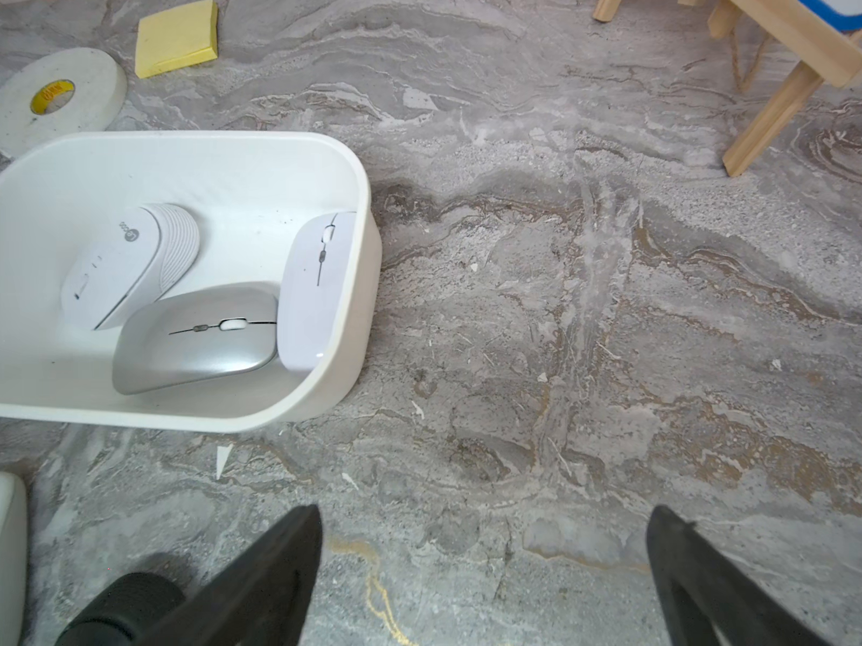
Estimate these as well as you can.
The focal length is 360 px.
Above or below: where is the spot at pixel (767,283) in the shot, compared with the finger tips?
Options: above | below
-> above
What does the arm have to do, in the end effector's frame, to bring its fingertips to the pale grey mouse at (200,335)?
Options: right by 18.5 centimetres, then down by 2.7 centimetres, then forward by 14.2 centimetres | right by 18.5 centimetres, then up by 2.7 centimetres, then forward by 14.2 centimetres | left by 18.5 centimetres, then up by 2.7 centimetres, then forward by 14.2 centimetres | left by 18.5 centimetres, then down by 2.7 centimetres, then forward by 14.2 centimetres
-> left by 18.5 centimetres, then down by 2.7 centimetres, then forward by 14.2 centimetres
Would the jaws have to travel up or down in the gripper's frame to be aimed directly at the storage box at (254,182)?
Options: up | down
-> up
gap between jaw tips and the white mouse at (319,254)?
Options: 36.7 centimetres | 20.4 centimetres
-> 20.4 centimetres
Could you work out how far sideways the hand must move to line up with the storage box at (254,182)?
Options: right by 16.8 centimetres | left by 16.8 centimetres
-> left by 16.8 centimetres
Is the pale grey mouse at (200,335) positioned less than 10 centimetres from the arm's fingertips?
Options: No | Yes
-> No
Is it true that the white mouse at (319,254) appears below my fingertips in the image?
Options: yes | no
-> no
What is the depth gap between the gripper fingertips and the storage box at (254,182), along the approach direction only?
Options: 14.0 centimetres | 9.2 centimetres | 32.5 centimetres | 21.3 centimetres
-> 21.3 centimetres
